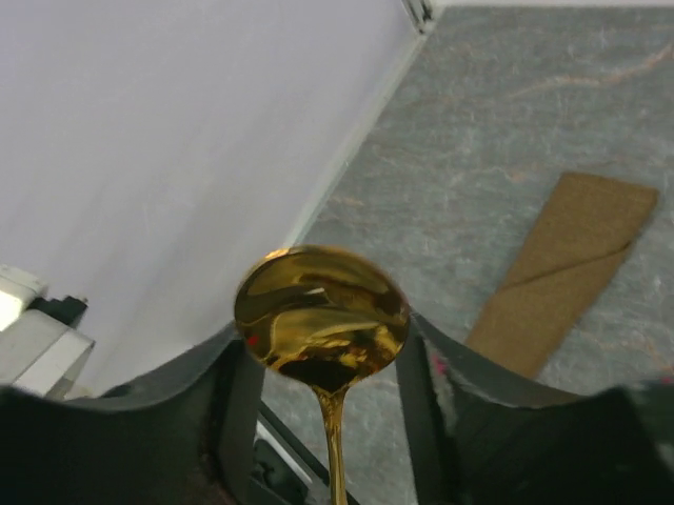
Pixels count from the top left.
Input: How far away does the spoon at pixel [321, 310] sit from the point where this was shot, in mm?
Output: 109 millimetres
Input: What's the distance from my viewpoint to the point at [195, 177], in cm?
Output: 58.8 centimetres
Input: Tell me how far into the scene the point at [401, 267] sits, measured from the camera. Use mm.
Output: 557 millimetres
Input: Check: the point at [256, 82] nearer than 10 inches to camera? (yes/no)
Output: no
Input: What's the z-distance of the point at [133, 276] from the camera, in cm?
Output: 58.4 centimetres
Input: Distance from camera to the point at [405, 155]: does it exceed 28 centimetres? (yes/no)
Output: yes
